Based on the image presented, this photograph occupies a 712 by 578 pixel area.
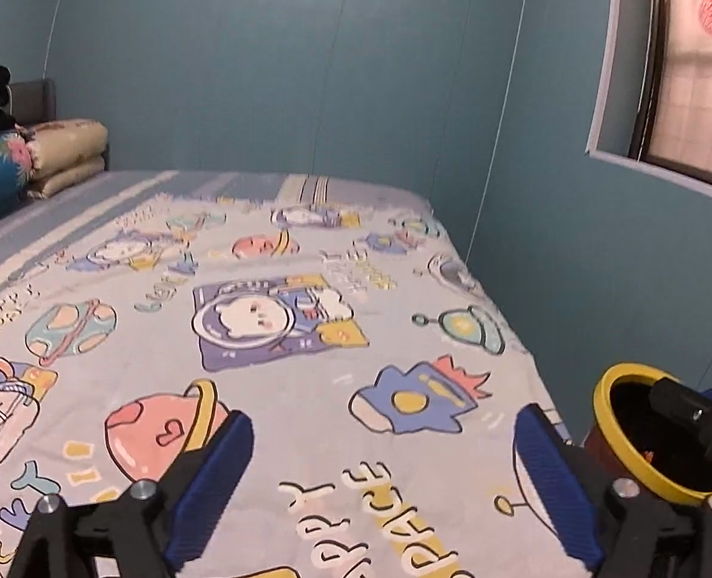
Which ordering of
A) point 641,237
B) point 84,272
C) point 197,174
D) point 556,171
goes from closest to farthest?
point 84,272
point 641,237
point 556,171
point 197,174

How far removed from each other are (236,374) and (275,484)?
0.180 meters

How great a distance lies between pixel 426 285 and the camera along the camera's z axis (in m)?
0.758

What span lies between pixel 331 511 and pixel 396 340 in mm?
316

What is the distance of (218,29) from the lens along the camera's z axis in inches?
56.01

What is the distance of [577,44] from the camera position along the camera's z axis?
94.0 centimetres

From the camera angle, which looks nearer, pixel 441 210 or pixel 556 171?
pixel 556 171

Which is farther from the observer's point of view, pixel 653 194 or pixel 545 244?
pixel 545 244

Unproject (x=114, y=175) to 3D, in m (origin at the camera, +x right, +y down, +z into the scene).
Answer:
(-1.266, -0.609, 1.574)

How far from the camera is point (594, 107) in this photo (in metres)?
0.883

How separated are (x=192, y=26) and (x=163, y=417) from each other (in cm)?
191.4

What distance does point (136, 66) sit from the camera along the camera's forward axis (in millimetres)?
1465

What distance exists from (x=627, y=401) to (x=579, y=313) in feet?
1.734

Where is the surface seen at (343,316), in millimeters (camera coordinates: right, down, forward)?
(-21, 46, 617)

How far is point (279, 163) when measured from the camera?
175.2 cm

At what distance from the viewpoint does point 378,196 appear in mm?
1493

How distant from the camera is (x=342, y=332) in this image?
572 mm

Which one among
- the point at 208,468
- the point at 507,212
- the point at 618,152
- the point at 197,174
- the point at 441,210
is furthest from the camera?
the point at 441,210

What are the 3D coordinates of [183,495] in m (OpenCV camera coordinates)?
(-0.040, 0.045, 0.068)

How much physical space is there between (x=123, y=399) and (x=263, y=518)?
0.238 metres

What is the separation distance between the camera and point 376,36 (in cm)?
146.6

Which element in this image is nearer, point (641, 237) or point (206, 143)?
point (641, 237)

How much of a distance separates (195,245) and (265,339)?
41.3 cm
